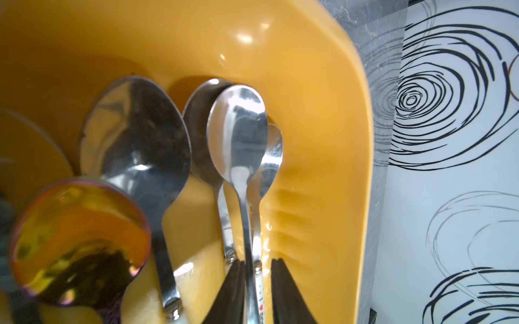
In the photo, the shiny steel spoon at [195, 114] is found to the left of the gripper.
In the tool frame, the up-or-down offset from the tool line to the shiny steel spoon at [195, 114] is 7.1cm up.
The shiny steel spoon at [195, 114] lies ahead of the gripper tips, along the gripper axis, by 1.5cm.
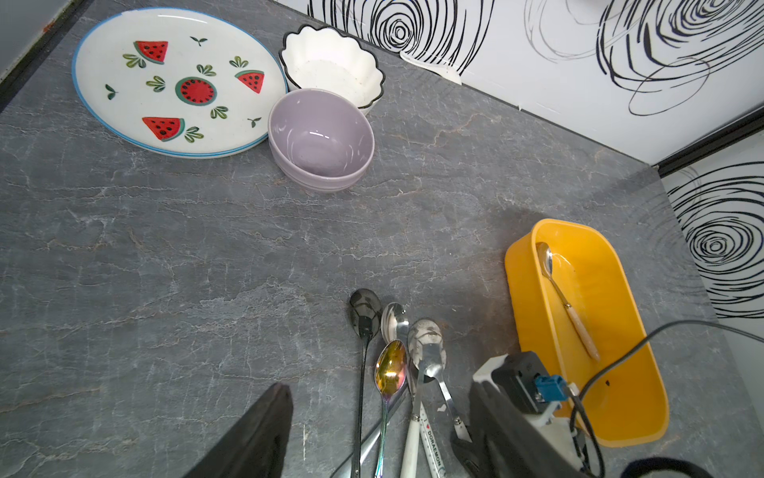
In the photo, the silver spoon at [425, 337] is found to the right of the gripper.
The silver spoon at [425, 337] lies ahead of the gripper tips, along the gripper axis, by 16.5cm.
